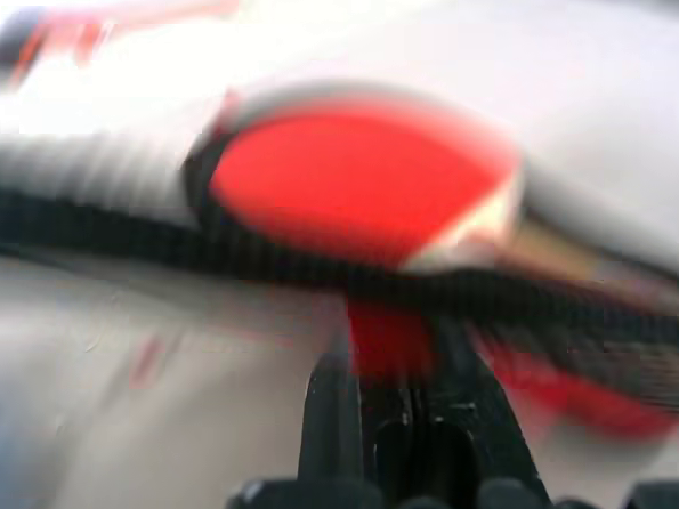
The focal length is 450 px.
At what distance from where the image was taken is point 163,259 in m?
0.122

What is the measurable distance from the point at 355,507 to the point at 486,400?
0.085 feet

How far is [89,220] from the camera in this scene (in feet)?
0.387

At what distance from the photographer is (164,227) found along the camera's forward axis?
12.1 cm

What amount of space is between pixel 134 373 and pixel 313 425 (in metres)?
0.129

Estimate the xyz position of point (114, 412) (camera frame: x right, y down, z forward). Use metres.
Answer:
(-0.080, 0.056, 0.159)

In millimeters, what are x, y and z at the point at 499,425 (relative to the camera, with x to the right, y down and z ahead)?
(22, 24, 61)

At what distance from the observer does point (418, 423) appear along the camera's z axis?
0.061 m

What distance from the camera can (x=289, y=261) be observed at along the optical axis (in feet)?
0.413

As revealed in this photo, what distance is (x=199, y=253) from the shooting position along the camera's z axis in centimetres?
12.3

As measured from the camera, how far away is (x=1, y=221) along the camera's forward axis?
0.383ft

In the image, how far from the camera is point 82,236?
0.387ft

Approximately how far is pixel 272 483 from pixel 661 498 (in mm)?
44

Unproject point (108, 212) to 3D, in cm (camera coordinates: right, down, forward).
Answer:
(-6.0, -1.1, 11.9)

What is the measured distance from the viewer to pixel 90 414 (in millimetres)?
159
